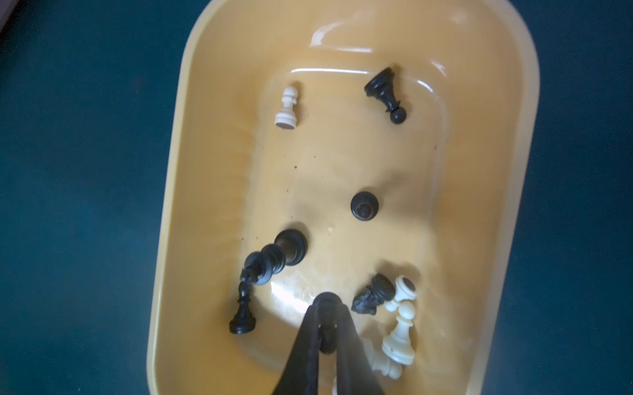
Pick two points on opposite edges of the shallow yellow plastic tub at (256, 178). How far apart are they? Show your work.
Actual size ≈ 16.8 cm
Edges: (165, 197), (519, 197)
Apparent size = 519 - 165 = 354 px
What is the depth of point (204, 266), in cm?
14.9
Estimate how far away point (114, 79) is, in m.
0.218
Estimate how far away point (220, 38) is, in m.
0.122
